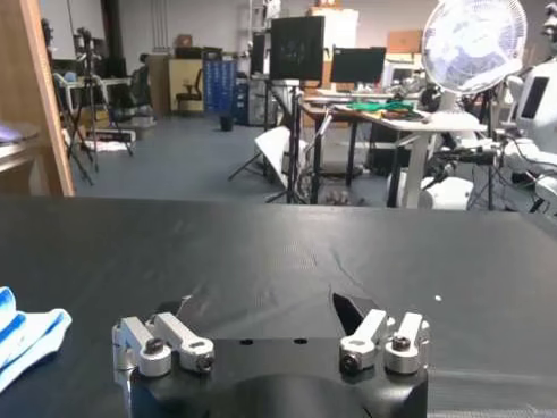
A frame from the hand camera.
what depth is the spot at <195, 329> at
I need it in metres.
That's 0.319 m.

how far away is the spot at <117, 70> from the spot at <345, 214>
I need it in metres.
I'd say 6.425 m.

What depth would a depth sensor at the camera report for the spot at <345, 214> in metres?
It's roughly 0.577 m from the lens.

